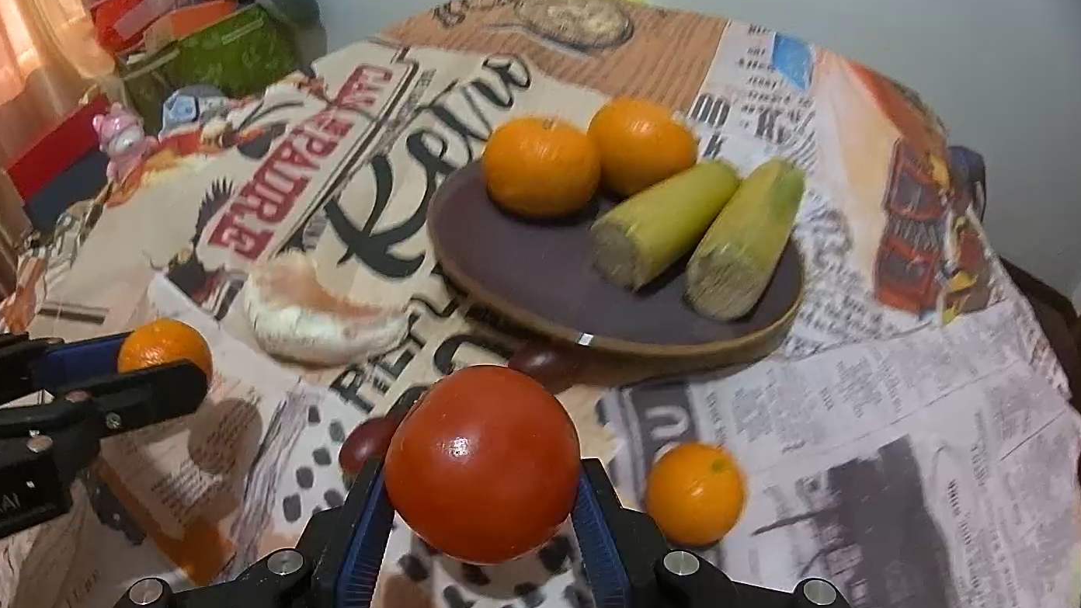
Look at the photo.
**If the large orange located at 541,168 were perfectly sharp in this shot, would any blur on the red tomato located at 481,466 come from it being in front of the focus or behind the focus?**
in front of the focus

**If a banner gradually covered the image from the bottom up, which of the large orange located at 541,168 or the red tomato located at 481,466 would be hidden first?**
the red tomato

